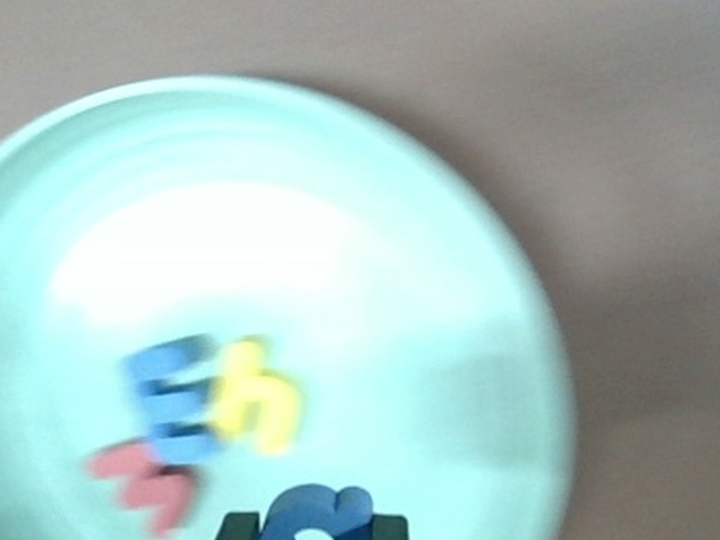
The distance separating the surface at <112, 137> and the green plate @ <4, 229> is roughly 4.6 centimeters.
The segment joining the surface at <689, 248> and the surface at <449, 449> has a length of 9.2 centimeters.
Seen from the camera, the green plate @ <4, 229> lies at a depth of 23.0 centimeters.
The camera is separated from the surface at <397, 293> by 22.2 centimeters.
